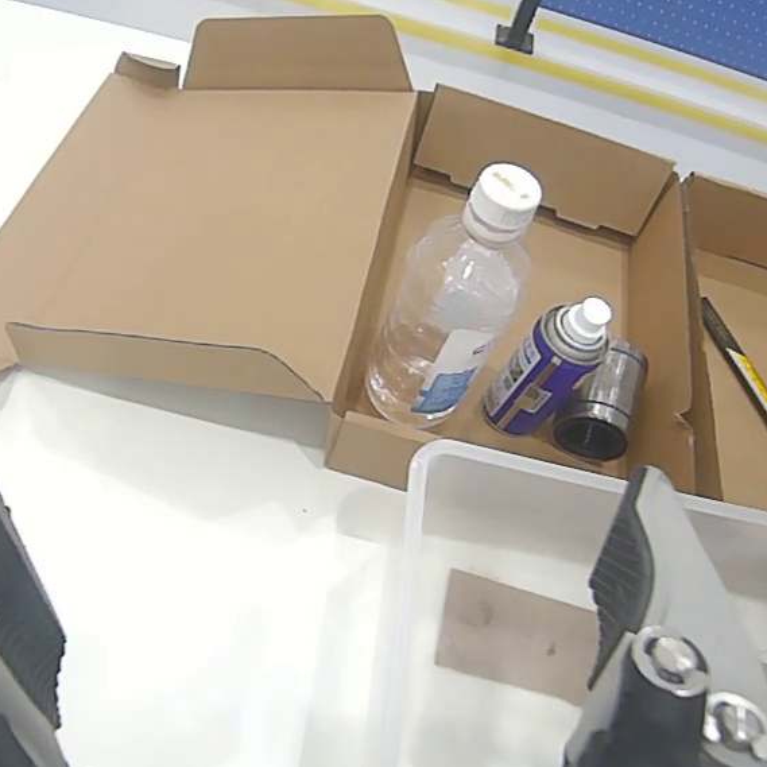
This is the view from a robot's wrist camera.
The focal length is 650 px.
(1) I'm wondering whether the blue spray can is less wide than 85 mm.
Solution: Yes
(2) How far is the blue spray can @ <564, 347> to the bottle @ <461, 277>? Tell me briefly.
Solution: Just about 88 mm.
